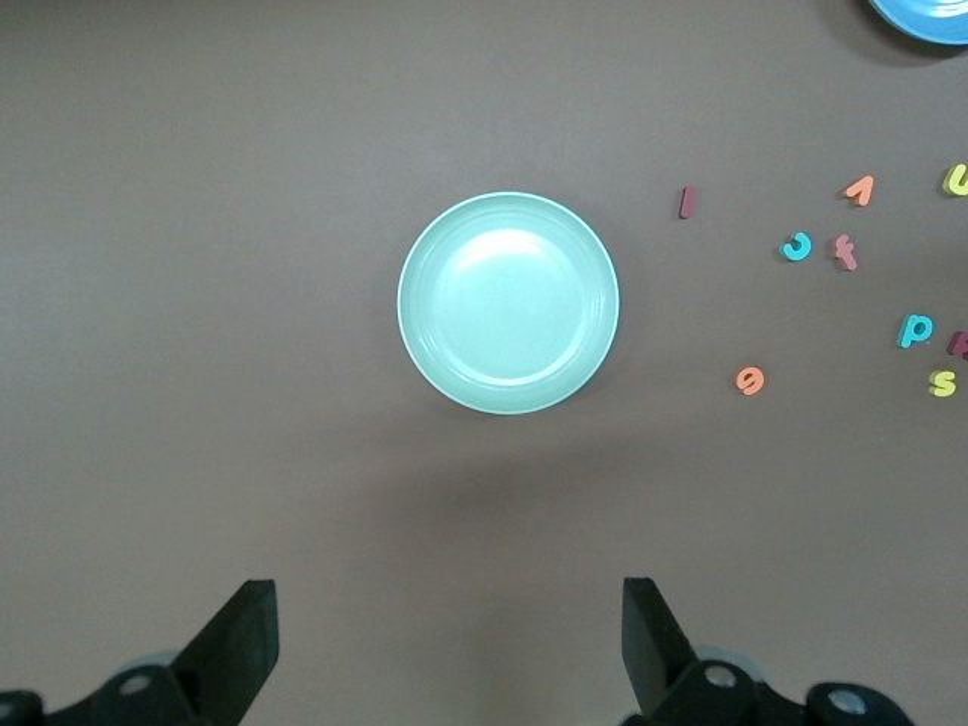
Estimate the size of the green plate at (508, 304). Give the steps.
Actual span ≈ 19.8 cm
Edges: (508, 192), (508, 415)
Span in pixels = 415 - 192 = 223 px
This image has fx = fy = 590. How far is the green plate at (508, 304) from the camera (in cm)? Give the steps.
Depth = focal length * actual span / span in pixels = 590 * 19.8 / 223 = 52.4 cm
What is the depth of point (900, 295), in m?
0.543
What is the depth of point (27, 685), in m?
0.613
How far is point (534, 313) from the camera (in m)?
0.540
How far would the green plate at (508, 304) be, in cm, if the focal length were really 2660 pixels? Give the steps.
Depth = focal length * actual span / span in pixels = 2660 * 19.8 / 223 = 236.2 cm
